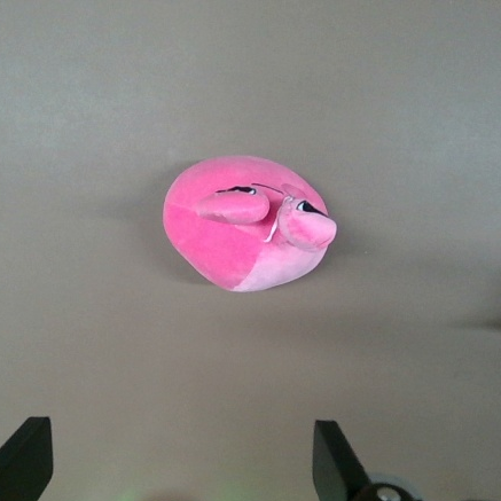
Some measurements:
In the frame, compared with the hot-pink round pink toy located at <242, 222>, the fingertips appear lower.
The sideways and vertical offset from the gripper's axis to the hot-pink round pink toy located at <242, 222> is 3.7 cm right and 9.2 cm up.
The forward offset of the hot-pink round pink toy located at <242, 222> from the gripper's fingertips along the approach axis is 23.3 cm.
